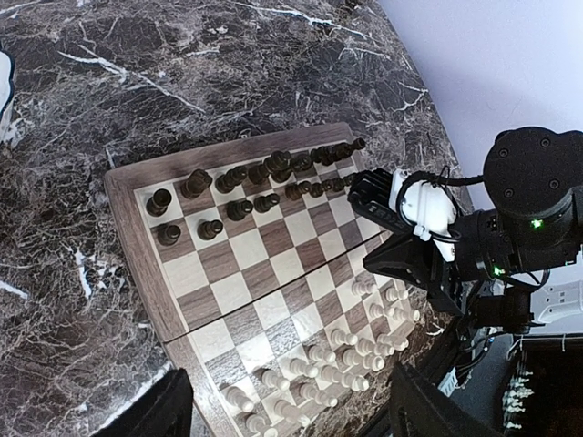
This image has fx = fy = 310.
Guess how far the spot at <44, 38> is from the lens. Tell me briefly.
Close to 21.4 centimeters.
What's the camera's distance to the spot at <260, 94>? Tell me briefly.
Somewhere near 34.3 centimeters.
What's the 3D distance the spot at <126, 107> to the spot at <226, 379>? Tell me briefly.
About 26.1 centimeters, straight-line.
